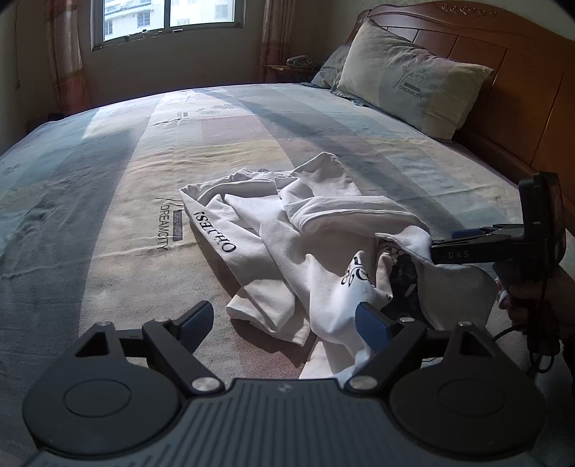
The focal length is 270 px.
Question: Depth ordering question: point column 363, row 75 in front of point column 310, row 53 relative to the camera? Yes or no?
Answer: Yes

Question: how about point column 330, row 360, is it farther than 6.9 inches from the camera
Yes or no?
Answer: Yes

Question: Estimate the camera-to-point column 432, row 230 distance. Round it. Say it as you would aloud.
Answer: Fifteen inches

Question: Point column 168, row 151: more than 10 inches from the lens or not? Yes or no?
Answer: Yes

